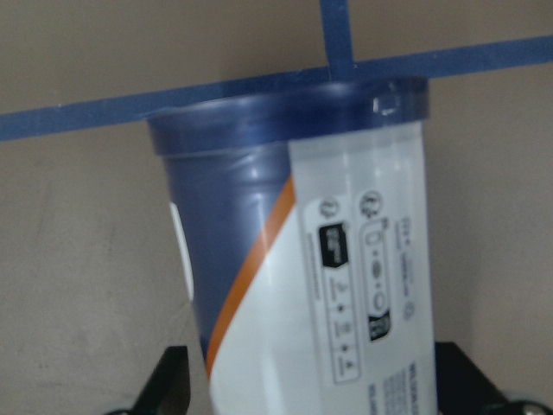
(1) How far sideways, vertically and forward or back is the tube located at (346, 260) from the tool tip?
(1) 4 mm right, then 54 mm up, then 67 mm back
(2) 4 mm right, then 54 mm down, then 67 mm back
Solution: 1
